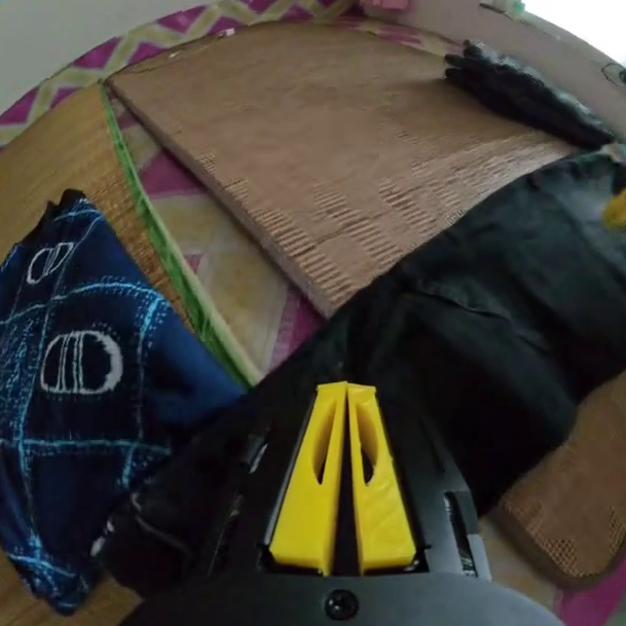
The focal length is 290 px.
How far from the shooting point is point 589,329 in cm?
23.6

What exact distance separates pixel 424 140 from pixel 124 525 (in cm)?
57.2

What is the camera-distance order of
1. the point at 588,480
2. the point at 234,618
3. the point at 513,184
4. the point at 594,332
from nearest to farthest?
the point at 234,618
the point at 588,480
the point at 594,332
the point at 513,184

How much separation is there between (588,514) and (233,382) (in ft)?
1.14

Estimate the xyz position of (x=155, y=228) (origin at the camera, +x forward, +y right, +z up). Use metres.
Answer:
(0.293, -0.169, 0.097)

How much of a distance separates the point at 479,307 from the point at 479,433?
0.12 m

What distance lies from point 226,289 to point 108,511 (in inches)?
8.30

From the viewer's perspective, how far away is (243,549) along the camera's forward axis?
0.170 ft

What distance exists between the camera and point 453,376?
8.34 inches

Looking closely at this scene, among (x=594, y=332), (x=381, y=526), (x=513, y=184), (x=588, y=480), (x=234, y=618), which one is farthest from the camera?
(x=513, y=184)

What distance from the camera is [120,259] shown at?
0.745ft

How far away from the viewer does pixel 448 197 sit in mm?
333

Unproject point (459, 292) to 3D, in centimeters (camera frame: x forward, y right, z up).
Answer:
(25.3, 13.6, 2.4)

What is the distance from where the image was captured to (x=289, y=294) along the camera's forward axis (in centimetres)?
27.1

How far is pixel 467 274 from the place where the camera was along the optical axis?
0.26 metres

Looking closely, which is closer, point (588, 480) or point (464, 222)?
point (588, 480)

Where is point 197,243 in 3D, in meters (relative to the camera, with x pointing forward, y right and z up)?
(0.307, -0.124, 0.079)

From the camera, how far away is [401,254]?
0.930 feet

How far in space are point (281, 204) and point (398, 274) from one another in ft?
0.50

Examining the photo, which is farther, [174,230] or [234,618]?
[174,230]

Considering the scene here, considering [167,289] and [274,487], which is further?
[167,289]

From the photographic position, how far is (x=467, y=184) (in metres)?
0.35

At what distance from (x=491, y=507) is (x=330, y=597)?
21.6 centimetres
